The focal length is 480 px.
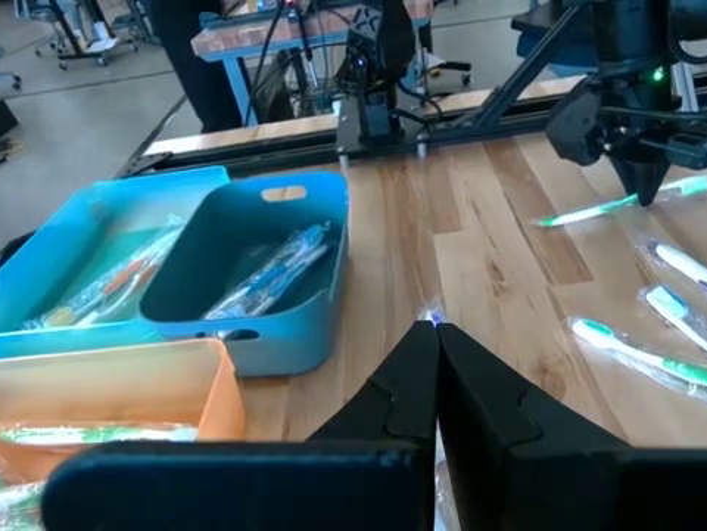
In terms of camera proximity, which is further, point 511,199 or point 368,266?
point 511,199

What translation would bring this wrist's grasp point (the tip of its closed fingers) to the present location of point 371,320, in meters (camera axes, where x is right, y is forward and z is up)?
(-0.002, 0.309, -0.028)

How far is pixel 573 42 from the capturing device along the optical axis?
22.67 inches

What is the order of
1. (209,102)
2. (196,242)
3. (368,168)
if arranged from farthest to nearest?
(209,102) > (368,168) > (196,242)

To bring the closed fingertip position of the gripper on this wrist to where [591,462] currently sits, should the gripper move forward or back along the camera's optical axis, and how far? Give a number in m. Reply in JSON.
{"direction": "back", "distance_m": 0.070}

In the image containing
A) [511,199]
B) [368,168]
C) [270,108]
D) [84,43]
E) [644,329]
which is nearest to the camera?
[644,329]

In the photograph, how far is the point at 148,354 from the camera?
0.351 meters

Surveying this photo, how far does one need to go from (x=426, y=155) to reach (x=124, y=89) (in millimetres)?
4673

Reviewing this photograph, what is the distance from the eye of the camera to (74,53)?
5.426 m

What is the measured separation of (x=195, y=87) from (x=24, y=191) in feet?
6.790

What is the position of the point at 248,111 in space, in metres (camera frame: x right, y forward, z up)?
(-0.365, 1.702, 0.538)

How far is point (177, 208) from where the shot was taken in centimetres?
59.9

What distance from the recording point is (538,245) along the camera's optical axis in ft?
1.479

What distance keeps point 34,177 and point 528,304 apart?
3.716 metres

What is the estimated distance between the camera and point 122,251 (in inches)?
22.98

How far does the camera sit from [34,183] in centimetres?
322.4

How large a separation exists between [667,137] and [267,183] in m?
0.371

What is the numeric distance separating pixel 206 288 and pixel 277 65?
221.5 cm

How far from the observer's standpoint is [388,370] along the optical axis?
0.079 m

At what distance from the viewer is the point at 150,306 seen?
376mm

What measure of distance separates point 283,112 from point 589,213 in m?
2.057

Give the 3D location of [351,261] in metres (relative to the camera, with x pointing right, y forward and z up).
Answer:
(-0.001, 0.492, 0.004)

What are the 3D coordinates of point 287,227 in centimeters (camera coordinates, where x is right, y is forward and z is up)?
(-6.9, 51.6, 4.0)

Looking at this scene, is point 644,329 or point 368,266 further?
point 368,266

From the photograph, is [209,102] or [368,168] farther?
[209,102]

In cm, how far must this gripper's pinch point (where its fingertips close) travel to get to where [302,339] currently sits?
25.4

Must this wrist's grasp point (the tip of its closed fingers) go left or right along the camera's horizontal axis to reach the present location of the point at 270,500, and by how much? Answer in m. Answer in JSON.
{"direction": "left", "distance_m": 0.025}
